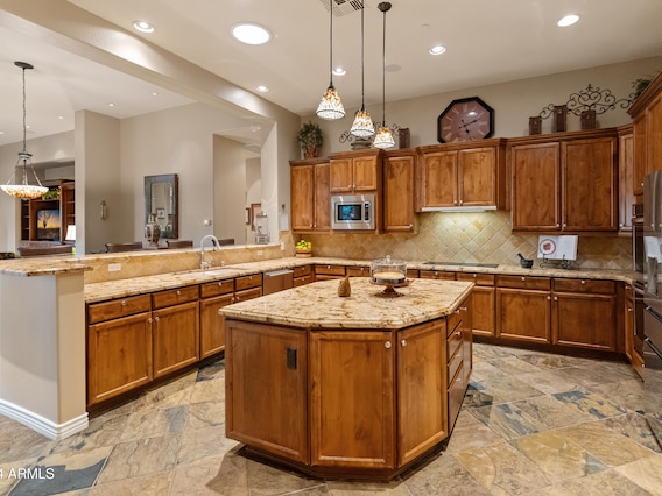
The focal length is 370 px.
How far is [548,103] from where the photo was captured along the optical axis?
428 centimetres

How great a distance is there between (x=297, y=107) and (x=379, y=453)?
4.89 meters

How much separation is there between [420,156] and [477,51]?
1.38 meters

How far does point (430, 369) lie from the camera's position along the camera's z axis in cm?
206

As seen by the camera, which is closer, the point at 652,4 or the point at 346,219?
the point at 652,4

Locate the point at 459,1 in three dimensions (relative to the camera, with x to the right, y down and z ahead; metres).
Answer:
(1.04, -1.97, 2.90)

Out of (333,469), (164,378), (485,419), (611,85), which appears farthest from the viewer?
(611,85)

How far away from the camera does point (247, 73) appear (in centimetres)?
432

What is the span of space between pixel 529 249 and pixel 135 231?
264 inches

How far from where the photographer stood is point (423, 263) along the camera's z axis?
189 inches

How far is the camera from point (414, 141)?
5090 millimetres

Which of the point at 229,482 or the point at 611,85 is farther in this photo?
the point at 611,85

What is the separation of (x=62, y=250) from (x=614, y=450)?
236 inches

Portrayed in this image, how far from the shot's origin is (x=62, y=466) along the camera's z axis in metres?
2.22

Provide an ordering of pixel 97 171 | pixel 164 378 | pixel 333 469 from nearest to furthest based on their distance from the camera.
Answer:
pixel 333 469
pixel 164 378
pixel 97 171

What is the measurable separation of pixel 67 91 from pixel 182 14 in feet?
11.9

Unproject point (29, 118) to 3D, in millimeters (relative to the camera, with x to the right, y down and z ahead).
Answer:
(-5483, -2370, 6911)

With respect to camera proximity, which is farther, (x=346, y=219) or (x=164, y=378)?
(x=346, y=219)

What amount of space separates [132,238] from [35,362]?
16.1 ft

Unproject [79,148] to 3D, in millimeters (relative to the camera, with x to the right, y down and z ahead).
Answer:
(-4348, -1729, 6541)

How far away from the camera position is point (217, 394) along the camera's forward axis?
3.16m

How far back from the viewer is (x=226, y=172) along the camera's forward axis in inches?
260

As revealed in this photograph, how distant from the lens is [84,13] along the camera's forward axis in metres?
3.04
